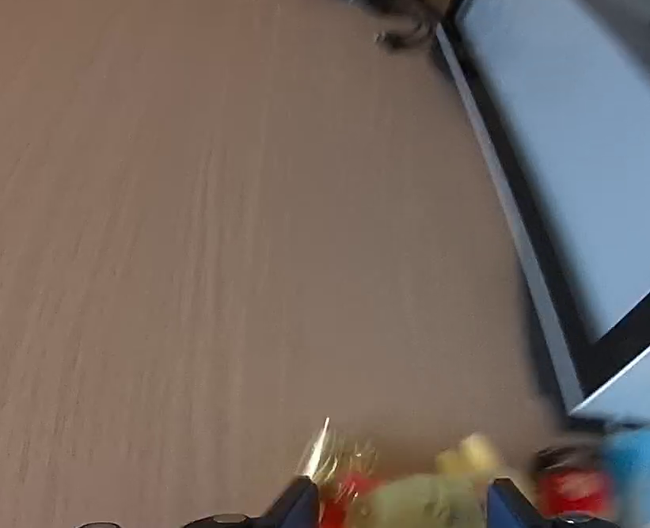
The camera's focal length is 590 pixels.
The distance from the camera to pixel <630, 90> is twenty-four centimetres.
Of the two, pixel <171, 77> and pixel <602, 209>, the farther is pixel <171, 77>.
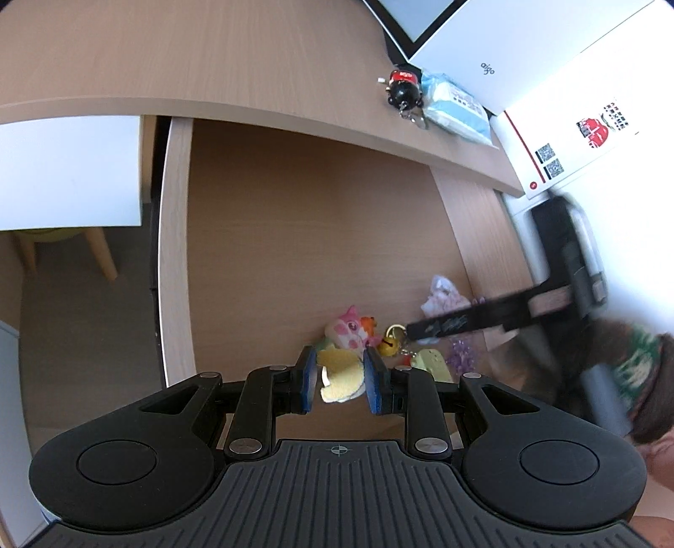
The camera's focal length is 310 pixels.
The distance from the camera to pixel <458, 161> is twenty-nine centimetres.
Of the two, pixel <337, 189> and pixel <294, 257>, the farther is pixel <337, 189>.
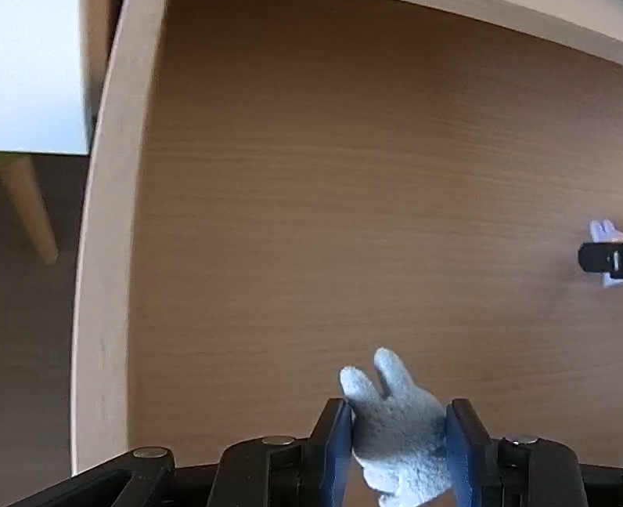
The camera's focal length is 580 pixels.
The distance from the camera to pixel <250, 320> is twenty-eight centimetres.
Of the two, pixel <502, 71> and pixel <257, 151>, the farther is pixel <502, 71>.
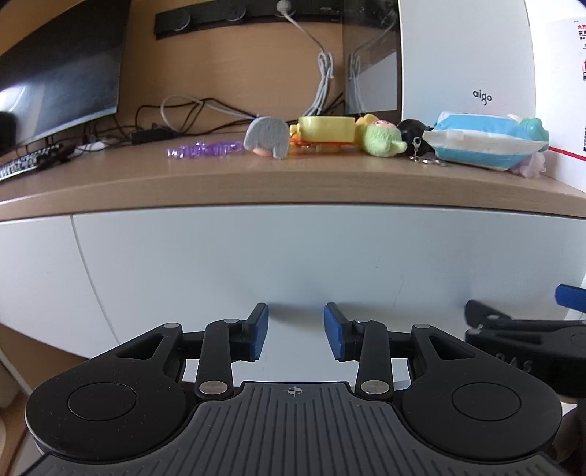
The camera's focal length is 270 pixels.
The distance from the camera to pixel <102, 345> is nineteen centimetres.
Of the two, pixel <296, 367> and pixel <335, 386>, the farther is pixel <296, 367>.
